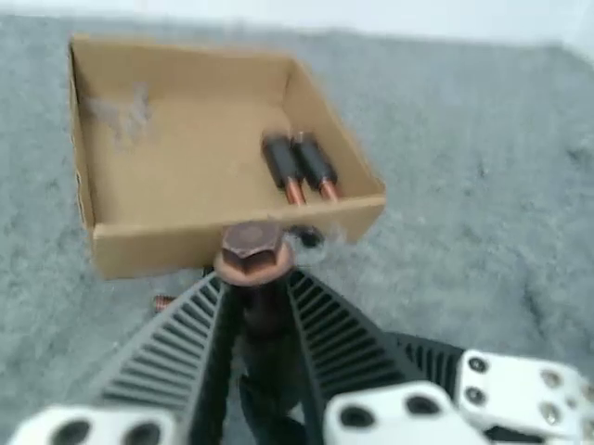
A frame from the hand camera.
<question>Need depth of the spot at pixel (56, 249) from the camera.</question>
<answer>216 millimeters</answer>
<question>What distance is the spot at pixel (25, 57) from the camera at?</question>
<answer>320 millimeters</answer>
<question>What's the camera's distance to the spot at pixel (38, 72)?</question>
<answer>312 millimeters</answer>
